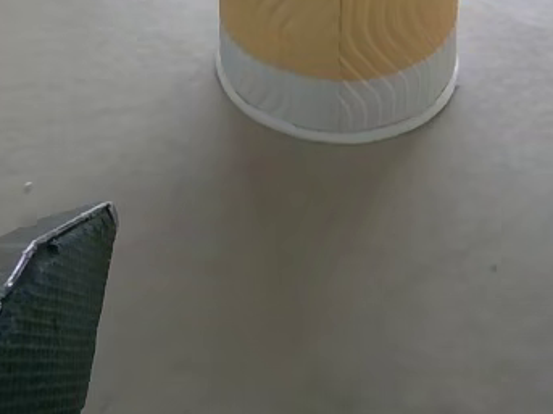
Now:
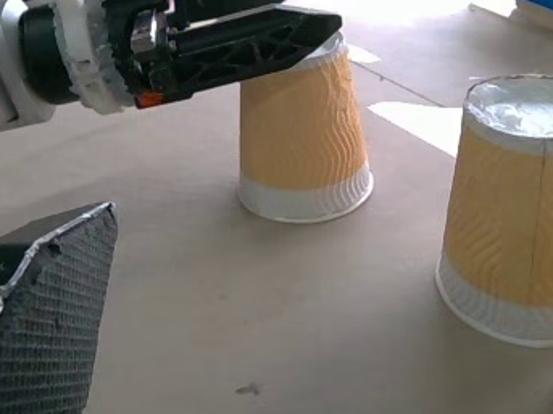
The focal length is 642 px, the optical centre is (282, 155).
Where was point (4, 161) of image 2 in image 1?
out of view
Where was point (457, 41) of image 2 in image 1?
out of view
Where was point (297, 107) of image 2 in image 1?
out of view
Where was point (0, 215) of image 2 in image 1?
out of view
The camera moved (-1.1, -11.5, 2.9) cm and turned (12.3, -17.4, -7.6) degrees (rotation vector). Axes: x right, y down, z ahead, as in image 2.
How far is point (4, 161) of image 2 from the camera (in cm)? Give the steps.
Same point in image 1: out of view, so can't triangulate
Depth ≈ 42.2 cm
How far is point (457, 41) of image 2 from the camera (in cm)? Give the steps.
Same point in image 1: out of view, so can't triangulate
Depth ≈ 52.5 cm
